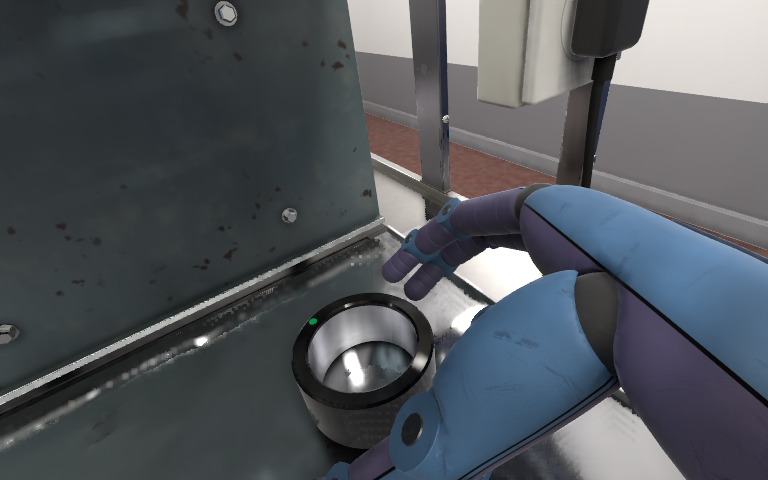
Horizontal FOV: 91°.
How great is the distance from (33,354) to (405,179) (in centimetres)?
42.7

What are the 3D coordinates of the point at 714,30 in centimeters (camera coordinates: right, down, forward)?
(112.4, -71.3, 128.3)

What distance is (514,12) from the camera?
0.200 meters

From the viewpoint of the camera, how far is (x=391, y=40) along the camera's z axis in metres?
2.728

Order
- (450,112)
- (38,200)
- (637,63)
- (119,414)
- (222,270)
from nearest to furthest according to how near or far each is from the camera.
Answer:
(38,200), (119,414), (222,270), (637,63), (450,112)

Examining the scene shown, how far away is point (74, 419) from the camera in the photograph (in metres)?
0.203

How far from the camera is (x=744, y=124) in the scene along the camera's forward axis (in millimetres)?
1319

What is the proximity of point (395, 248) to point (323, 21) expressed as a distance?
0.521ft

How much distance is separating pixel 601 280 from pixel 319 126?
0.204m

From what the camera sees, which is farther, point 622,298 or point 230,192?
point 230,192

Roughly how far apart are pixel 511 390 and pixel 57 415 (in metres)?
0.250

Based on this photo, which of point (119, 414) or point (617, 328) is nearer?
point (617, 328)

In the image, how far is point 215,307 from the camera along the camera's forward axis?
0.267 metres

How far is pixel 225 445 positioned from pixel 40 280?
0.422ft

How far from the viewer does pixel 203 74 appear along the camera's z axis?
19.7 centimetres

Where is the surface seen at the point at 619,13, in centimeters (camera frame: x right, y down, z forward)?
(11.8, -11.3, 18.9)

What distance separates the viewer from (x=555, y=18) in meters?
0.199

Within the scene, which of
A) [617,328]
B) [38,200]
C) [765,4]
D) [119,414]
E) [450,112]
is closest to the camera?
[617,328]

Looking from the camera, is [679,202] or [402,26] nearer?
[679,202]

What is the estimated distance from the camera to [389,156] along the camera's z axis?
2.537m

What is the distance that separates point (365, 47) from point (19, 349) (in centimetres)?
325.7

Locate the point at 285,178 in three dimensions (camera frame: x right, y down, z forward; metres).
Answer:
(-0.065, -0.040, 0.247)

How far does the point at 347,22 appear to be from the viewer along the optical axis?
0.745 ft
